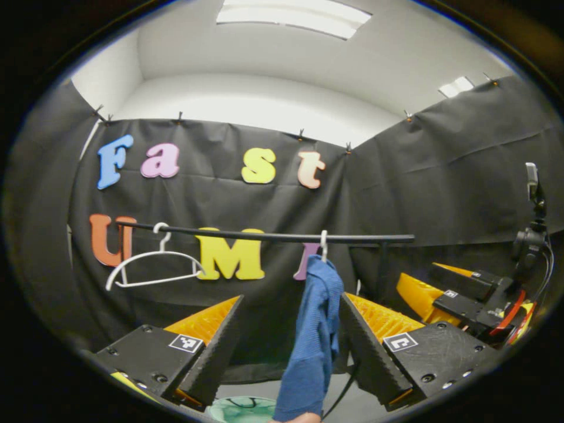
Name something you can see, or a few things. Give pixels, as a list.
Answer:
- empty white hanger (155, 267)

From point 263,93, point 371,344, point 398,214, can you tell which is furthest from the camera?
point 263,93

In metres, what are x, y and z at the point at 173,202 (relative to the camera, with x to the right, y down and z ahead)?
(-0.517, -0.048, 0.785)

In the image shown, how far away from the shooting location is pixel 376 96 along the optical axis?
1.741 metres

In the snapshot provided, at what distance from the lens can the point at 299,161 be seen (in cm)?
103.9

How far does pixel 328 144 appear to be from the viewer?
44.29 inches

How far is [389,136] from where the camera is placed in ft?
2.549

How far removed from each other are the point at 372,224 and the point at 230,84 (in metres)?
2.181

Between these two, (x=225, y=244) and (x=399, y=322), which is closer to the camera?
(x=399, y=322)

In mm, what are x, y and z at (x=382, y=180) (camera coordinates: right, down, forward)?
(504, -184, 838)

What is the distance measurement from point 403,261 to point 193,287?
989 millimetres

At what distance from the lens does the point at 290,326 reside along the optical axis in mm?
881

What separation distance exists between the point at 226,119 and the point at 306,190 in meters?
0.691

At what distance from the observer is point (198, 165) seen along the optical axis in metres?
0.845

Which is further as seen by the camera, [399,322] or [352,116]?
[352,116]

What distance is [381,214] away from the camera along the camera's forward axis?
838mm

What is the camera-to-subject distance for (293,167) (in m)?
1.025

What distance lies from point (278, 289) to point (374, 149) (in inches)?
39.35
